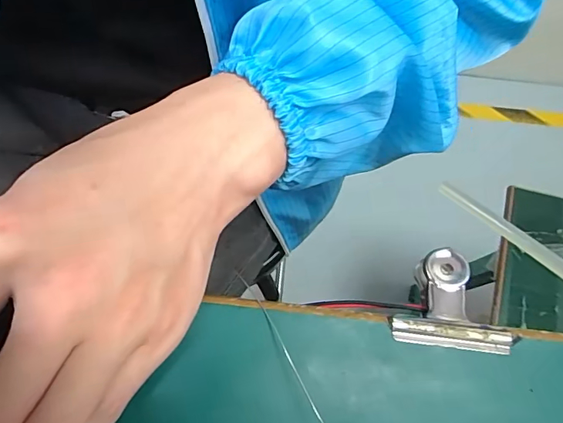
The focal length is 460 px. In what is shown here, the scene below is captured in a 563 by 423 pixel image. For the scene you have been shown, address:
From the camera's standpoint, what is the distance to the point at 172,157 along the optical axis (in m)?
0.18

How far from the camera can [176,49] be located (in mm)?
318

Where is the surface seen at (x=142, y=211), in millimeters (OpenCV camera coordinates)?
(-51, 0, 164)

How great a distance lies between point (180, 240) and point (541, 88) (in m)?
1.28

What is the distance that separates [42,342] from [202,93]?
116 mm

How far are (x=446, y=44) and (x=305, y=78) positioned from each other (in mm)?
86

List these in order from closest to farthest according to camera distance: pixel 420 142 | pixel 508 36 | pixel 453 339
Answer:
pixel 453 339 → pixel 420 142 → pixel 508 36

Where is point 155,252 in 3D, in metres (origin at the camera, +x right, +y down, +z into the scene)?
(-0.047, 0.015, 0.164)

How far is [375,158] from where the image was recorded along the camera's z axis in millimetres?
287

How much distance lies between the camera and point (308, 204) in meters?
0.43

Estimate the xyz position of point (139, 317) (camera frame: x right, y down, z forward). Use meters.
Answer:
(-0.051, 0.038, 0.157)

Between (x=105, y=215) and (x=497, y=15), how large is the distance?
236 millimetres

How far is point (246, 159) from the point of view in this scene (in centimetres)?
19.3

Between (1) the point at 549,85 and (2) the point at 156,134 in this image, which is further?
(1) the point at 549,85

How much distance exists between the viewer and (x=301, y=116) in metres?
0.21

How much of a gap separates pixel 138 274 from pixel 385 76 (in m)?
0.14

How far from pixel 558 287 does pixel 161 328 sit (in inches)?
20.45

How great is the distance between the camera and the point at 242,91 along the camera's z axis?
0.654 feet

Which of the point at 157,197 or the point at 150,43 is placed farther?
the point at 150,43

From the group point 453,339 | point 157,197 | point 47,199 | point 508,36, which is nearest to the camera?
point 47,199

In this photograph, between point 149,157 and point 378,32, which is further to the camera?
point 378,32

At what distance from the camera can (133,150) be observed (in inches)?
6.75

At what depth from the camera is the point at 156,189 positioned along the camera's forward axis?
171 mm
